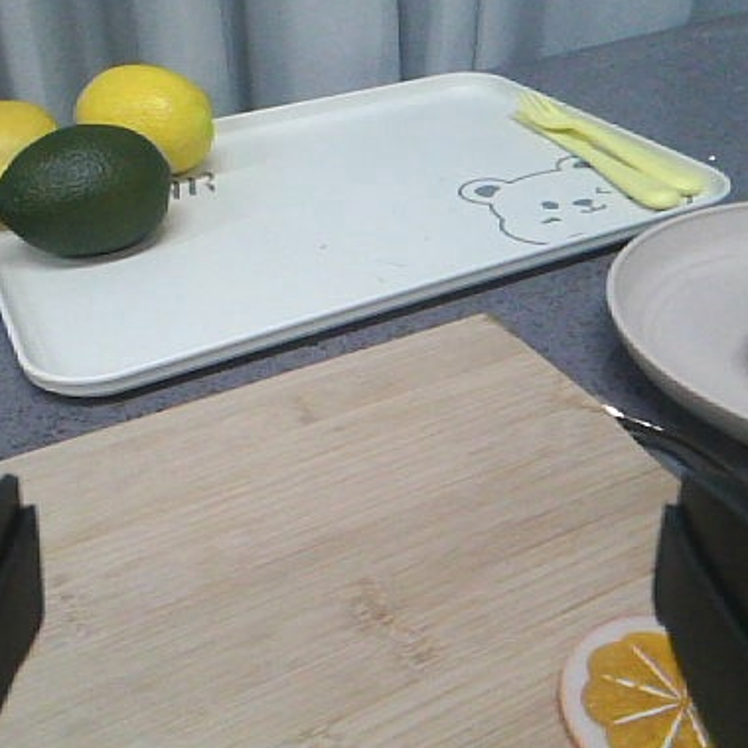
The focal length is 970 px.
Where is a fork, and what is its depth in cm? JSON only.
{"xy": [539, 111], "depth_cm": 63.5}
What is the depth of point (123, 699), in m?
0.252
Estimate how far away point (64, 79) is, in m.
0.641
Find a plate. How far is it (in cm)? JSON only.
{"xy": [689, 279], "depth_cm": 44.4}
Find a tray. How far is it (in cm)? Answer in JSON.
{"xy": [360, 204], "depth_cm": 54.1}
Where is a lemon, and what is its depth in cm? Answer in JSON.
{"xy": [150, 99], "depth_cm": 54.4}
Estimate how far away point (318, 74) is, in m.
0.710
